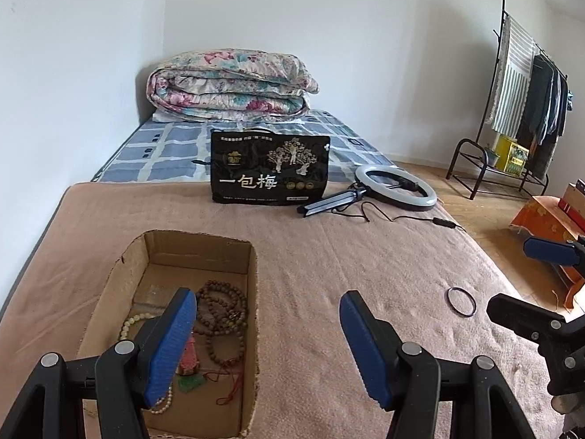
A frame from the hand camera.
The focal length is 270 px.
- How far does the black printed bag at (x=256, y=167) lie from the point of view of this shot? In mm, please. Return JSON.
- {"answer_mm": 528}
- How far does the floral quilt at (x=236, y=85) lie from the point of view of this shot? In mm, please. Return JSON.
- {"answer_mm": 1056}
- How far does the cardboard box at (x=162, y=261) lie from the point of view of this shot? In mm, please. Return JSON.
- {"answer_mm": 388}
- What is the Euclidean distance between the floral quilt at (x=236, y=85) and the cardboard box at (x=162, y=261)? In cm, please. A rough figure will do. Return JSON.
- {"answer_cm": 93}
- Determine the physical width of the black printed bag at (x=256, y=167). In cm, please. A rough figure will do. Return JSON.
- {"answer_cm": 15}
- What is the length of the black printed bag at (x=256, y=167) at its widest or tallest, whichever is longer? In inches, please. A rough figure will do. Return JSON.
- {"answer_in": 9}
